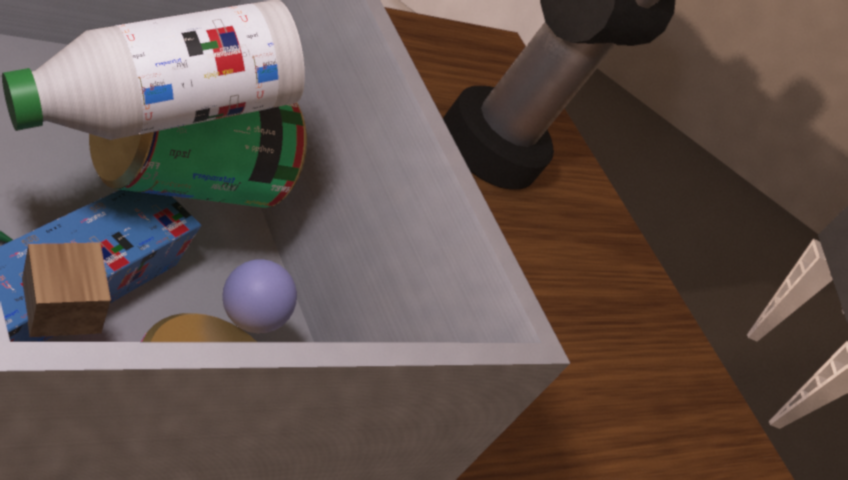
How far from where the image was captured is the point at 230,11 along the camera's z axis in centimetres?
67.0

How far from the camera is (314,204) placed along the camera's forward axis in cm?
81.0

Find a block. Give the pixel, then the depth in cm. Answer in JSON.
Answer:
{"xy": [65, 289], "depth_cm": 62.9}

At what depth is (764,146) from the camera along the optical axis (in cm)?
323.1

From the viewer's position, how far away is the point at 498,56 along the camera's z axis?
119.1 cm

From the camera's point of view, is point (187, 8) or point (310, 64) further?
point (187, 8)

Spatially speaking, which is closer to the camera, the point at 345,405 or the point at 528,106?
the point at 345,405

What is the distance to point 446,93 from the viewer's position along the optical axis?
1096 mm

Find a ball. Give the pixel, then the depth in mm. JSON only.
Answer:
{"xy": [259, 296], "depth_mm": 709}

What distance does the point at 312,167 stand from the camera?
81.4cm

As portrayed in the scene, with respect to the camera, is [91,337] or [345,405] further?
[91,337]

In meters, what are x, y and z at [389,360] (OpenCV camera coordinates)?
(-0.016, 0.055, 0.573)

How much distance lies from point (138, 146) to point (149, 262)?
0.247 feet

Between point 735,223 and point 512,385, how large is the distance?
2.568 metres

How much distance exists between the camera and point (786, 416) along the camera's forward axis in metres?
0.857

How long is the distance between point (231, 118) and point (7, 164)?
14.8cm

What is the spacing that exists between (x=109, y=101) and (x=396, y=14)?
1.780 ft

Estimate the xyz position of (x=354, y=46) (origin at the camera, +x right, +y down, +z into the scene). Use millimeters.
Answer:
(-43, -120, 784)

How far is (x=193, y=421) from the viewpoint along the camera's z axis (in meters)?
0.543
